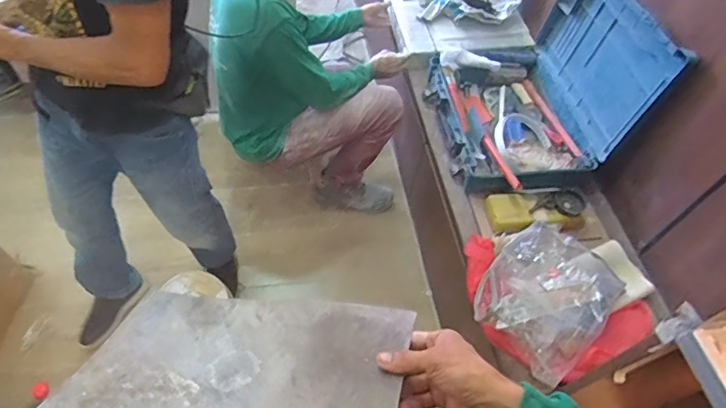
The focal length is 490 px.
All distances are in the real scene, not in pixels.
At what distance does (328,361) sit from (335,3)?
7.996 ft

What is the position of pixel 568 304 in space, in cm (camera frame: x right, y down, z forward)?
(45.2, 22.3, 118.8)

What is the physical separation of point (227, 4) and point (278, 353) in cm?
95.1

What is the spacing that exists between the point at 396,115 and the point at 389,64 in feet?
0.678

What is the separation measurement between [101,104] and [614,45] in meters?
1.259

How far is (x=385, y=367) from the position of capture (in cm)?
52.7

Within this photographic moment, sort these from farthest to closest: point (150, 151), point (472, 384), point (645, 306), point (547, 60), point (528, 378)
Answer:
point (547, 60)
point (645, 306)
point (528, 378)
point (150, 151)
point (472, 384)

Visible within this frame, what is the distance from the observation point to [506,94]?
1556 millimetres

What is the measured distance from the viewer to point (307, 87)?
1.331 m

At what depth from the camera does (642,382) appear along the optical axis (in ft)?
4.482

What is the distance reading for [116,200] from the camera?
1361 millimetres

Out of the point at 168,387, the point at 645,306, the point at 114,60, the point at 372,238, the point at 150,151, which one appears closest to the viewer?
the point at 168,387

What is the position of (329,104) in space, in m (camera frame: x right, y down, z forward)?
(-0.104, -0.289, 1.413)

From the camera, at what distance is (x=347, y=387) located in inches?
20.28

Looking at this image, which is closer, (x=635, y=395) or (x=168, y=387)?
(x=168, y=387)

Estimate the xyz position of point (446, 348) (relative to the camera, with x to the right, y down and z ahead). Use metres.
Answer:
(0.080, 0.143, 0.513)

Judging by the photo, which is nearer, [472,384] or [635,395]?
[472,384]

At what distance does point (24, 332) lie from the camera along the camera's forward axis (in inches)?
56.48

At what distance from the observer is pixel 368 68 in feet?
4.861

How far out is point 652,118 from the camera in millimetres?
1311

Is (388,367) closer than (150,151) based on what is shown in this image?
Yes

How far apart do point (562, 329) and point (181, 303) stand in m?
0.834

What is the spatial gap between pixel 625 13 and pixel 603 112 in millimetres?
251
